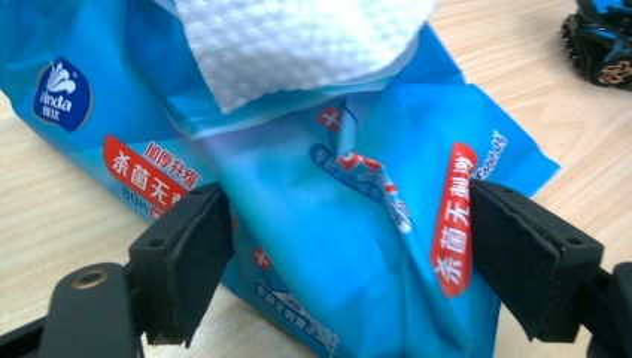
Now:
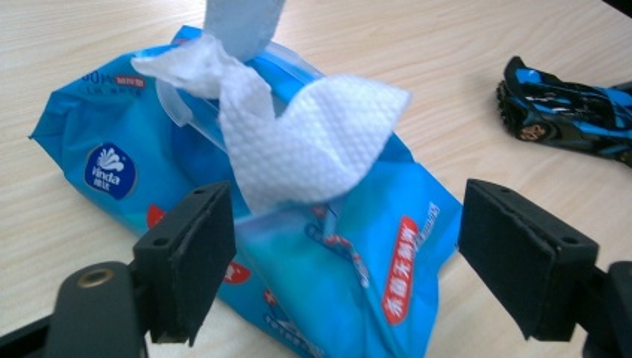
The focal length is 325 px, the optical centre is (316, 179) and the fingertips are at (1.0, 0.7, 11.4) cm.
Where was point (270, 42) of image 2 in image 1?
out of view
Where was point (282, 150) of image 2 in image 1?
out of view
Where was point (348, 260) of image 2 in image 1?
[376, 199]
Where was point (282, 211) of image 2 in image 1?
[274, 121]
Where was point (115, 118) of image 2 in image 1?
[65, 24]
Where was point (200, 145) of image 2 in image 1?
[157, 27]
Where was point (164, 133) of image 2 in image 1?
[120, 29]
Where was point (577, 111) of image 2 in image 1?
out of view
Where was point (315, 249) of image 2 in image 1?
[326, 183]
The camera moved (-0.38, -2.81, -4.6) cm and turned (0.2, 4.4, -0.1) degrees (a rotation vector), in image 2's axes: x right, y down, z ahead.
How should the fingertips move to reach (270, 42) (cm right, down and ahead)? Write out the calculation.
Match in image 1: out of view, so can't triangulate
Depth ≈ 17.0 cm
Right of the camera = (x − centre x) × depth / focal length = (270 − 316) × 17.0 / 325 = -2.4 cm
Down from the camera = (y − centre y) × depth / focal length = (42 − 179) × 17.0 / 325 = -7.2 cm
From the fingertips = (right, down, depth) − fingertips = (-2.4, -7.2, 17.0) − (1.0, 0.7, 11.4) = (-3.4, -7.9, 5.6) cm
Between the fingers? no
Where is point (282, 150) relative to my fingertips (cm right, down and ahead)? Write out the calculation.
Match in image 1: out of view, so can't triangulate
Depth ≈ 11.1 cm
Right of the camera = (x − centre x) × depth / focal length = (282 − 316) × 11.1 / 325 = -1.2 cm
Down from the camera = (y − centre y) × depth / focal length = (150 − 179) × 11.1 / 325 = -1.0 cm
From the fingertips = (right, down, depth) − fingertips = (-1.2, -1.0, 11.1) − (1.0, 0.7, 11.4) = (-2.2, -1.7, -0.3) cm
Between the fingers? maybe
